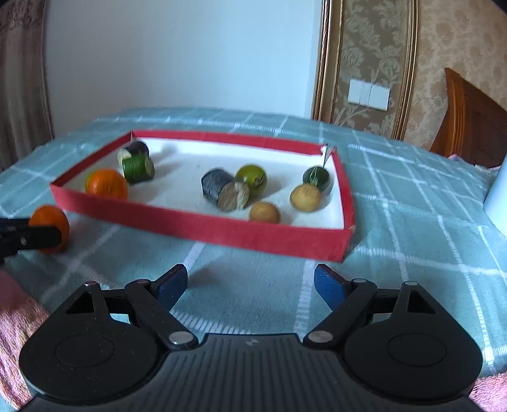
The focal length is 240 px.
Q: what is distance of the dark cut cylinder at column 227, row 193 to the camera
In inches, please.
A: 8
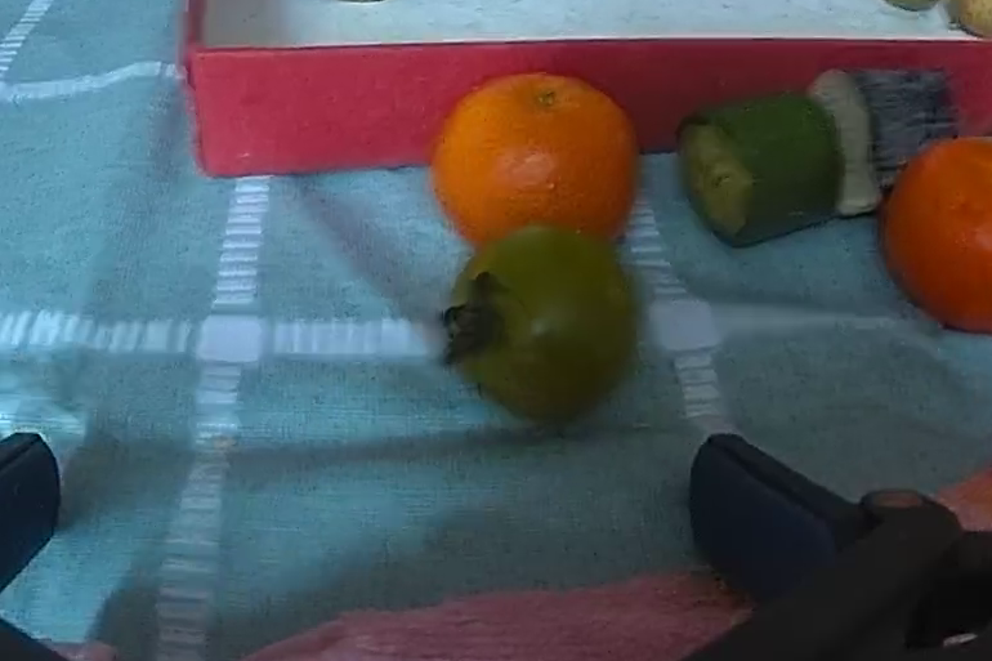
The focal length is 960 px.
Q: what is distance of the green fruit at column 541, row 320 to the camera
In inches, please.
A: 6
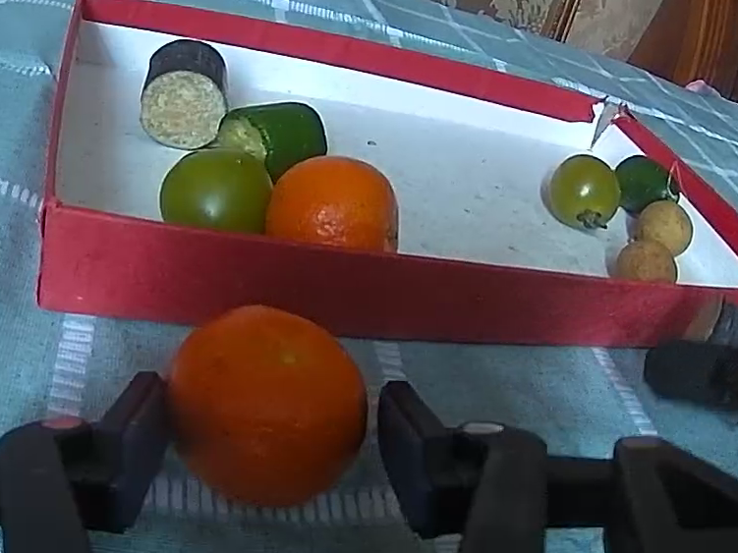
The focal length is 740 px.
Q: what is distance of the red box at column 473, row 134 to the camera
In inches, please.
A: 15
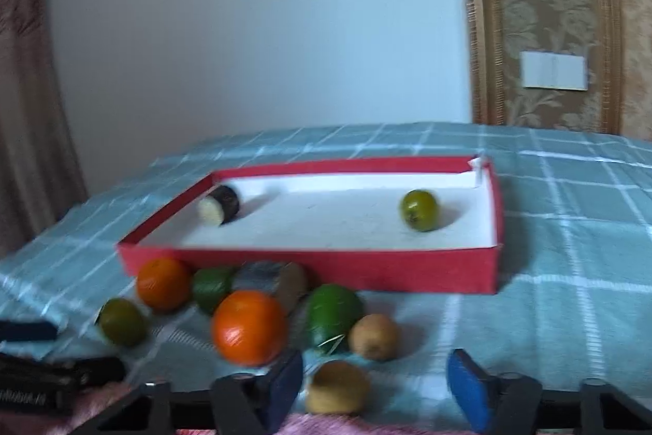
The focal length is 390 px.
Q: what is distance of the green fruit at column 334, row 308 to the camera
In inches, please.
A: 8
